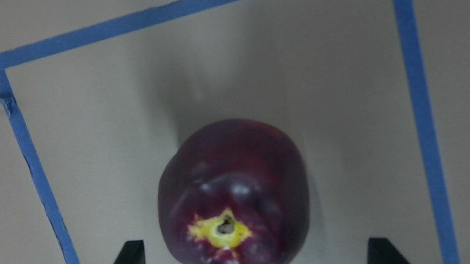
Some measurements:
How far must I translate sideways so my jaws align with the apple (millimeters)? left by 8 millimetres
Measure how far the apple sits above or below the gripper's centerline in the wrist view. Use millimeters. up by 18 millimetres
